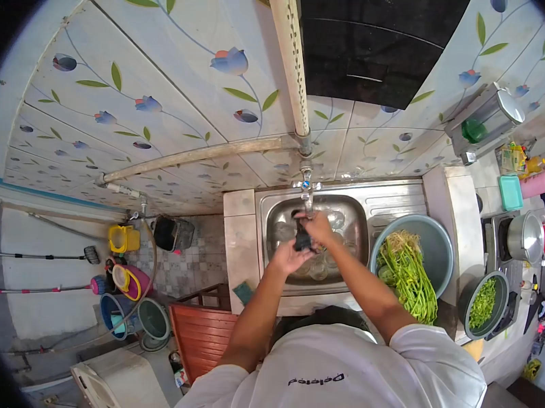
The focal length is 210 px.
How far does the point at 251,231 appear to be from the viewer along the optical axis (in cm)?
78.2

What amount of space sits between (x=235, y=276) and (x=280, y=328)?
268 millimetres

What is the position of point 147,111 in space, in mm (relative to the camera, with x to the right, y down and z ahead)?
(-206, -151, 274)

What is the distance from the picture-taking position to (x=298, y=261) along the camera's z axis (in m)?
0.569

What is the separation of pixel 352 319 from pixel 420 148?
51.9cm

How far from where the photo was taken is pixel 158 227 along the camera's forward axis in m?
1.497

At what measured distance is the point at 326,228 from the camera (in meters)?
0.528

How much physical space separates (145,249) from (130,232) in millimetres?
229

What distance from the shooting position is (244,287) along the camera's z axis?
711mm

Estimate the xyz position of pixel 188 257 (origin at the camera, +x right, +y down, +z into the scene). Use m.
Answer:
(-0.685, 0.420, 1.554)

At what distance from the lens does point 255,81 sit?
0.247 m

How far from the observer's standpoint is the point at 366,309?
0.373m

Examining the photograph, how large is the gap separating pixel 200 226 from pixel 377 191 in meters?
1.353

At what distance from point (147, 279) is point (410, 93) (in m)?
1.922

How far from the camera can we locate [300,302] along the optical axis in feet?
2.306

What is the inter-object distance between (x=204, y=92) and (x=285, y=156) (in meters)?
0.303

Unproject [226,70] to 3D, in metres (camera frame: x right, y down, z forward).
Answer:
(-0.061, -0.168, 0.219)

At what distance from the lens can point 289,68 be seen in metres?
0.198
